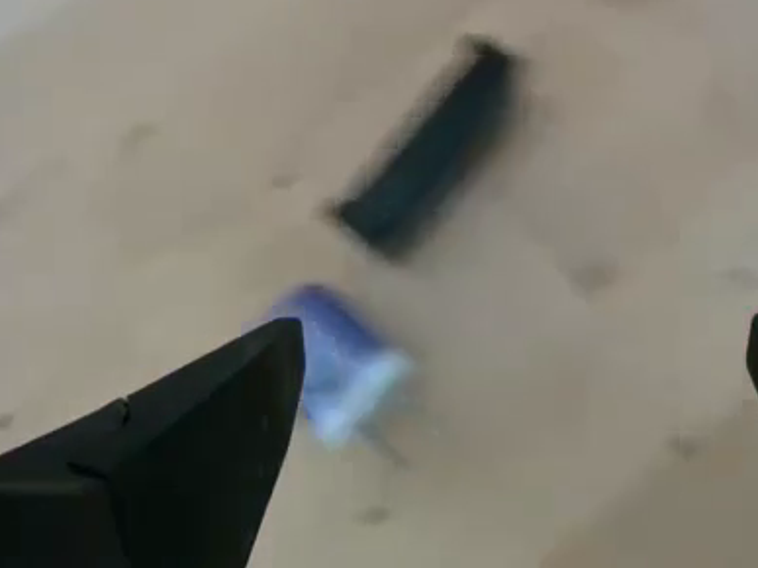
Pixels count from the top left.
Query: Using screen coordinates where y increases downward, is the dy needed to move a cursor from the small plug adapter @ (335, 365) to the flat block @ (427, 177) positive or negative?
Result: negative
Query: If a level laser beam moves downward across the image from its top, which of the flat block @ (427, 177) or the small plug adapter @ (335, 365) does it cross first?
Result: the flat block
